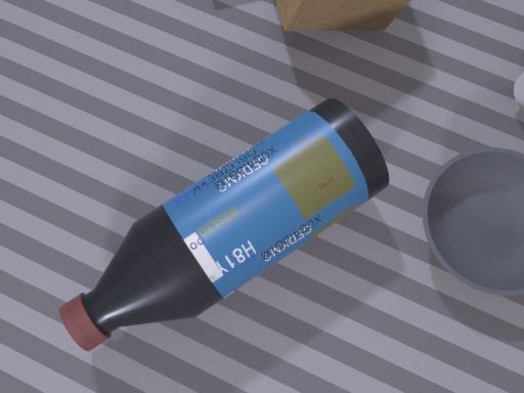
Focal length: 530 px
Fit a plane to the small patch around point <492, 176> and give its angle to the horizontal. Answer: 44 degrees
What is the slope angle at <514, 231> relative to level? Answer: 0 degrees
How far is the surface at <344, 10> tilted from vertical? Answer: 0 degrees
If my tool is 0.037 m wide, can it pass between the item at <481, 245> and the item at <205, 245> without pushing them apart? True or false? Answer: false
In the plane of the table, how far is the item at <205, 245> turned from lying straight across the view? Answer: 34 degrees
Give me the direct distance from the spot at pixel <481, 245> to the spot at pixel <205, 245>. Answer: 0.177 m
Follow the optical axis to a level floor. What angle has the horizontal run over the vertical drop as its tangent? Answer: 15 degrees
